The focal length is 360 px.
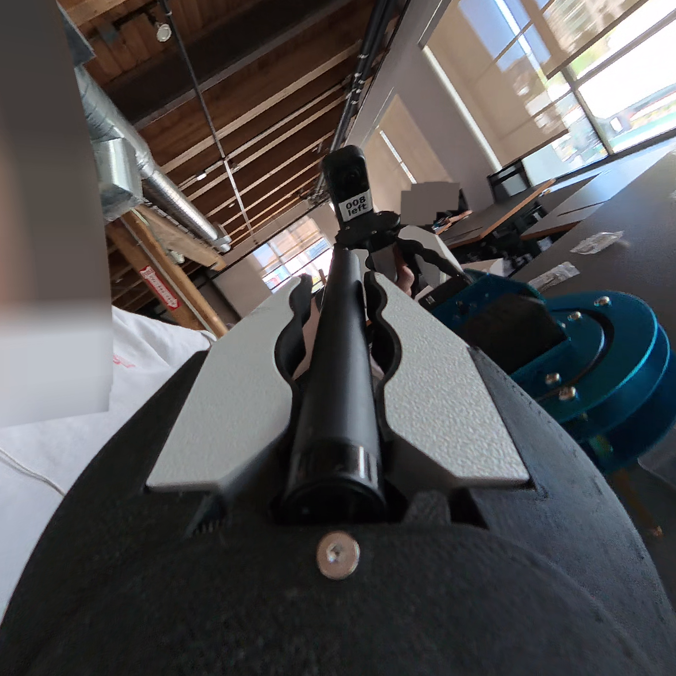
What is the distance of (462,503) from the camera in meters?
0.066

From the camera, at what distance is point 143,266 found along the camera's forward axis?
3227mm

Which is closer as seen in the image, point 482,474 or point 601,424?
point 482,474

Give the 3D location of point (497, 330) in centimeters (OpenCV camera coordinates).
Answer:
(7.9, -0.5, 17.4)

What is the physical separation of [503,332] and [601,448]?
2.35 inches

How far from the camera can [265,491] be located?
0.241 ft

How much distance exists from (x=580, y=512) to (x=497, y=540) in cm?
1.8

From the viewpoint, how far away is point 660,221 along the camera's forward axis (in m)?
0.369

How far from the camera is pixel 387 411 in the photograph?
0.078 metres

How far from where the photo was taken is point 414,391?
3.24 inches

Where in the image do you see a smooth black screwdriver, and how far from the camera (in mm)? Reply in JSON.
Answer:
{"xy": [333, 387], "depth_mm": 72}

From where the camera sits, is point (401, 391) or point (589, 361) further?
point (589, 361)

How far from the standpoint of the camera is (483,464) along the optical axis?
0.068m

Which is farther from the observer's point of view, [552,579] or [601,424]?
[601,424]

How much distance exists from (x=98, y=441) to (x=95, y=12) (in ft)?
9.161

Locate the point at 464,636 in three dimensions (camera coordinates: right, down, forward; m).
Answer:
(0.015, 0.035, 0.046)

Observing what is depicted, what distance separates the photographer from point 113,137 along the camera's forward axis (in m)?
2.350

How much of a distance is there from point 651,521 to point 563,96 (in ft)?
15.845
